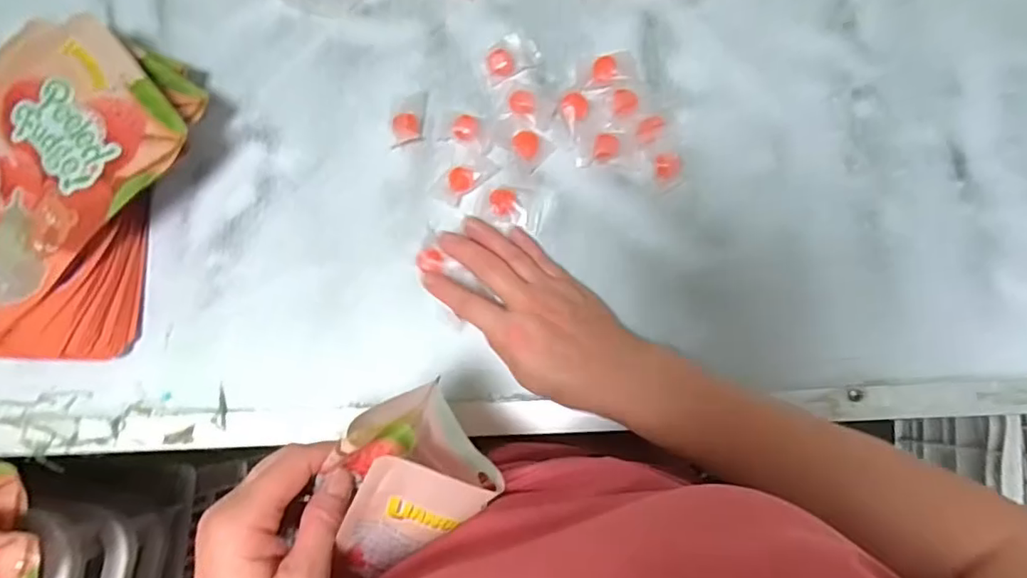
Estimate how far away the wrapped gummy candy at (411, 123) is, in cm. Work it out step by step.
Edge pixels: (410, 95), (405, 146)
Actual span ≈ 4.2 cm
Apparent span = √((410 − 405)² + (146 − 95)²) = 51 px
Focal length ≈ 560 px
Depth = focal length × actual span / apparent span = 560 × 4.2 / 51 = 46.1 cm
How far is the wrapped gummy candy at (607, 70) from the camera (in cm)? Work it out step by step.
Edge pixels: (578, 74), (637, 69)
Actual span ≈ 4.8 cm
Apparent span = √((637 − 578)² + (74 − 69)²) = 59 px
Depth = focal length × actual span / apparent span = 560 × 4.8 / 59 = 45.6 cm
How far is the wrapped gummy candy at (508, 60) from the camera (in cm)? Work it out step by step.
Edge pixels: (484, 69), (537, 47)
Actual span ≈ 4.8 cm
Apparent span = √((537 − 484)² + (69 − 47)²) = 57 px
Depth = focal length × actual span / apparent span = 560 × 4.8 / 57 = 47.2 cm
